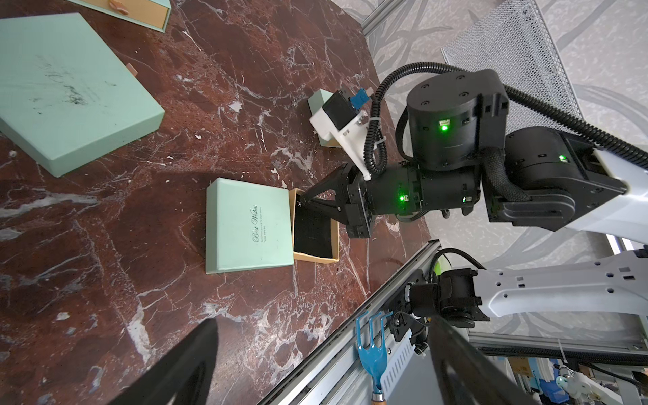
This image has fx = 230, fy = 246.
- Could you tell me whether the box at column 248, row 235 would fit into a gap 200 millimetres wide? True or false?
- True
